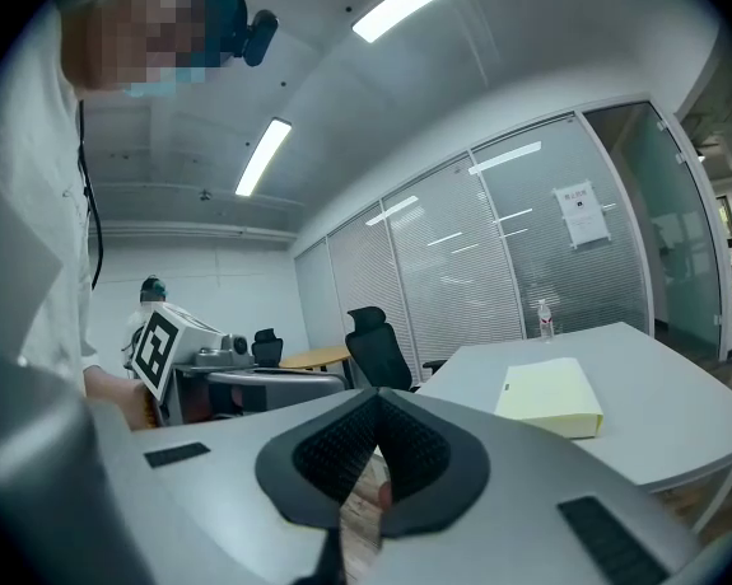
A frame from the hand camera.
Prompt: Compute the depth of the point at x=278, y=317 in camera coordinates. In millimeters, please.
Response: around 3092 mm

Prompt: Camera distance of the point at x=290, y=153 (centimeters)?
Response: around 215.4 cm

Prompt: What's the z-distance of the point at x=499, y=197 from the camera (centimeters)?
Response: around 127.7 cm

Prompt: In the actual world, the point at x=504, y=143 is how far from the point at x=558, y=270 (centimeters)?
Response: around 115.8 cm

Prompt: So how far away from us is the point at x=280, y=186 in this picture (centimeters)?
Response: around 268.9 cm

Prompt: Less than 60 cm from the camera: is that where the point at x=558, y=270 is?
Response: no

